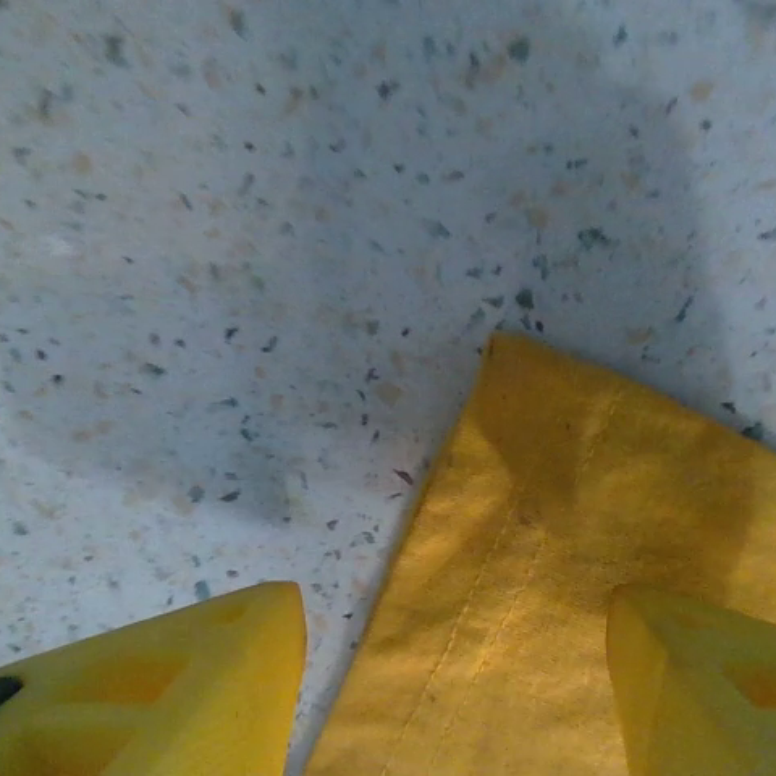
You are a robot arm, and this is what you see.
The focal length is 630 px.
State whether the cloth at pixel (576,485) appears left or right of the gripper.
right
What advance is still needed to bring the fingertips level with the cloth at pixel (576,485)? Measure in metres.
approximately 0.010 m
